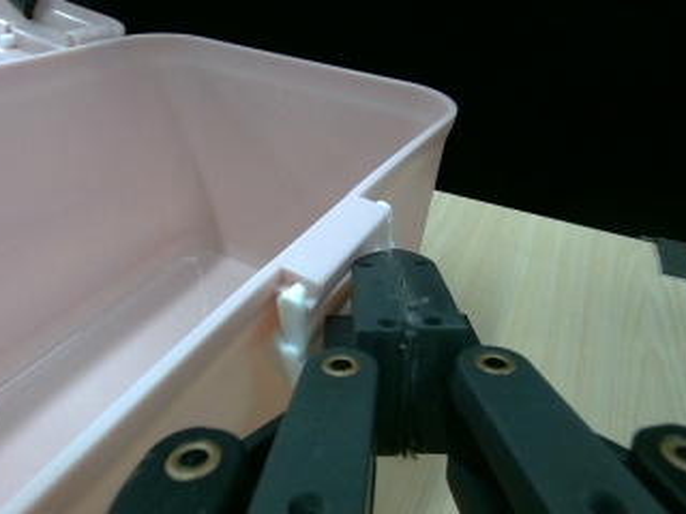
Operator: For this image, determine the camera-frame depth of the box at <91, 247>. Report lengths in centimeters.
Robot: 23.6 centimeters.
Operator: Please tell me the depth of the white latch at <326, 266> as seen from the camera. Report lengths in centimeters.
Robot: 8.4 centimeters.
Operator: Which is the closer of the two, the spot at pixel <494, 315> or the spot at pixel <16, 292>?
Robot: The spot at pixel <16, 292>.
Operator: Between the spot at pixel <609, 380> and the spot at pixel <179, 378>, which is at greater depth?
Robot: The spot at pixel <609, 380>.
